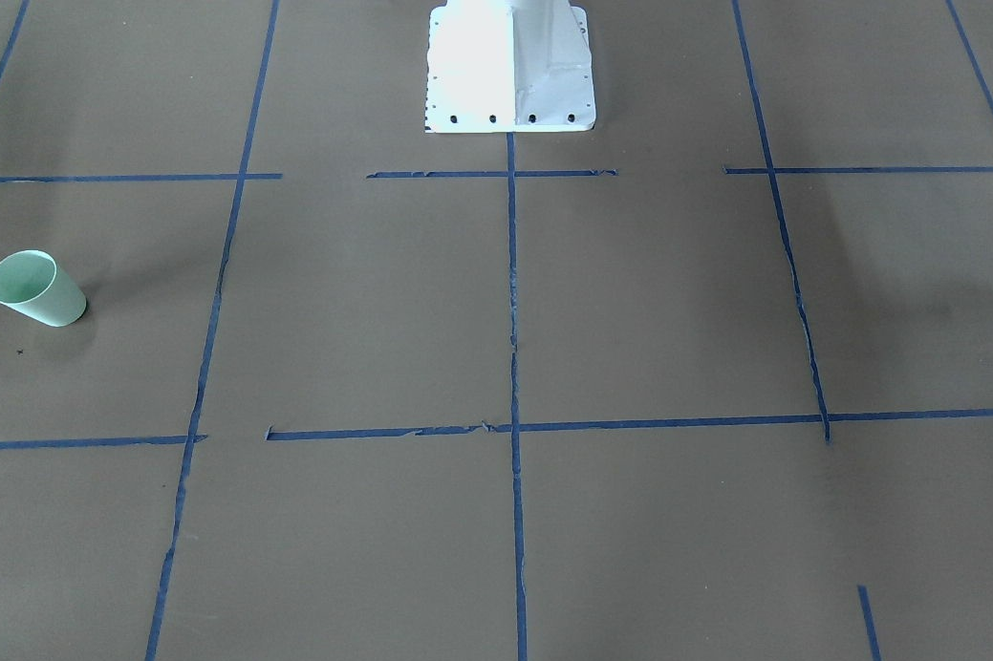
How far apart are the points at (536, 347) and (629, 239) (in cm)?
21.9
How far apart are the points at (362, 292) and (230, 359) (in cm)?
18.6
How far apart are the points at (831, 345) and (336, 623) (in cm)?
71.3
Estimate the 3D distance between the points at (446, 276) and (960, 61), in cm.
95.7
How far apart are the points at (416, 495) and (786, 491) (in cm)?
45.3
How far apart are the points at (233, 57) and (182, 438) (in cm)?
63.8
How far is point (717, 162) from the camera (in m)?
1.02
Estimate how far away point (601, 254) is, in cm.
94.3
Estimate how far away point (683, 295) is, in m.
0.92
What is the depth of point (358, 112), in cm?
102.6
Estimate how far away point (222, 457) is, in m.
0.81
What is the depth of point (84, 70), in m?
1.04
